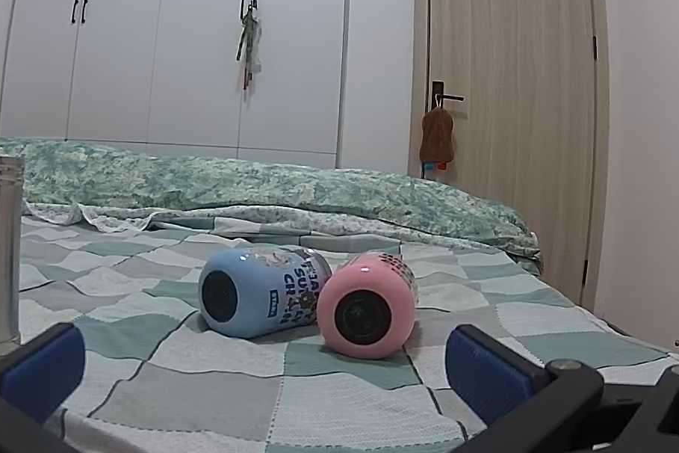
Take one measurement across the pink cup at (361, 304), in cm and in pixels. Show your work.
Physical span ≈ 7.8 cm
Endpoints: (317, 301), (415, 309)
Span in the image = √((415 − 317)² + (309 − 301)²) = 98 px
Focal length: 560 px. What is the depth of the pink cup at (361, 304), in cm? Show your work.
Depth = focal length × physical span / span in the image = 560 × 7.8 / 98 = 44.6 cm
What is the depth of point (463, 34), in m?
2.215
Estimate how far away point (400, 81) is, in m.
2.262
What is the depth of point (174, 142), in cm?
241.1
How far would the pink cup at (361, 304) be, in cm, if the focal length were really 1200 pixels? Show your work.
Depth = focal length × physical span / span in the image = 1200 × 7.8 / 98 = 95.5 cm
